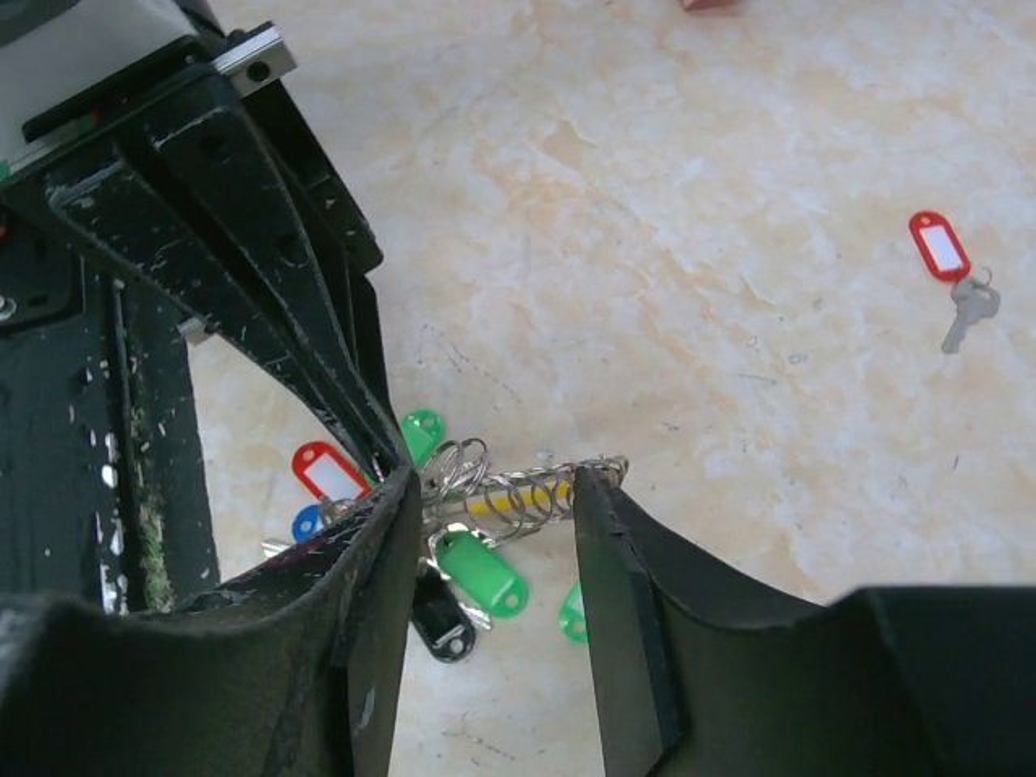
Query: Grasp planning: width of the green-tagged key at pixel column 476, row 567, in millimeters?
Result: I'd say 22 mm.
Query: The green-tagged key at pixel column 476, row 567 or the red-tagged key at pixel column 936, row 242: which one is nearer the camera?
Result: The green-tagged key sits closer.
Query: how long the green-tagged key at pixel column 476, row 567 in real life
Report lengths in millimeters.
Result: That's around 48 mm.
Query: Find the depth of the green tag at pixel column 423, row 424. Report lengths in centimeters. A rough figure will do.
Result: 32 cm or so.
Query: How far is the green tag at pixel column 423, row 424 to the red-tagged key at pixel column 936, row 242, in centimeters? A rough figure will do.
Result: Looks like 31 cm.
